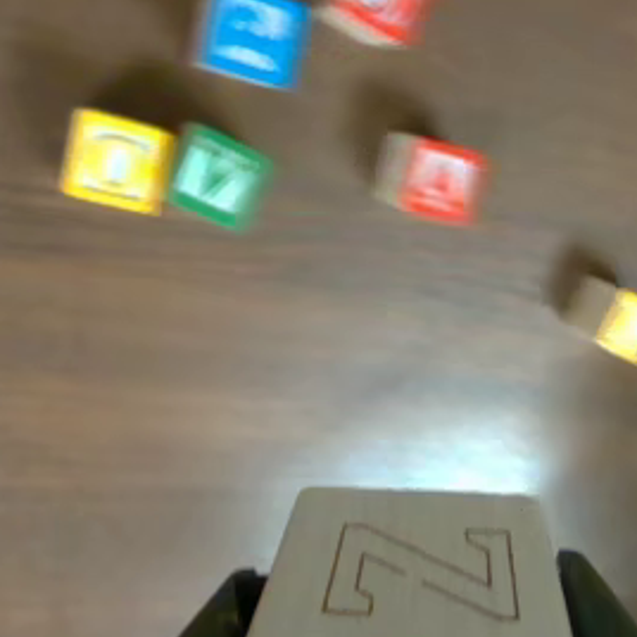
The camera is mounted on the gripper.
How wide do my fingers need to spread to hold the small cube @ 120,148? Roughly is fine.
3cm.
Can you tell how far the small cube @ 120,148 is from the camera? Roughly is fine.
27cm.
